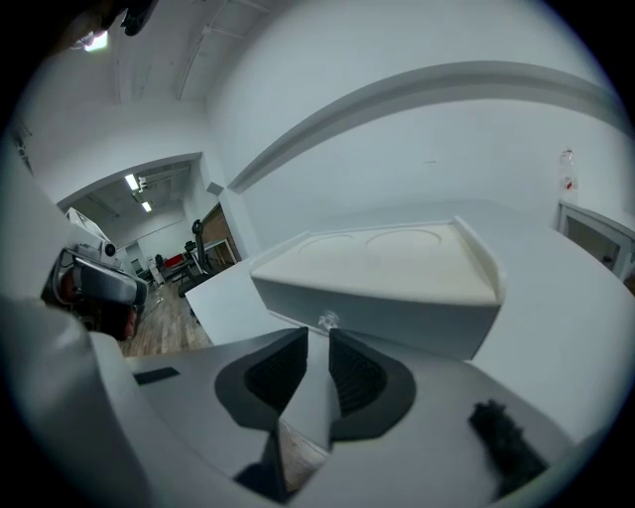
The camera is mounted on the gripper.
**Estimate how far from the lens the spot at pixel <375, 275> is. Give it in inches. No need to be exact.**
4 inches

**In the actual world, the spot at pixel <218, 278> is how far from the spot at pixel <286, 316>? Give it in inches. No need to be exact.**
16 inches

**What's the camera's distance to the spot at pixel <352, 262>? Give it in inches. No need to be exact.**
5 inches

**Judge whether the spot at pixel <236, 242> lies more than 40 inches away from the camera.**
yes

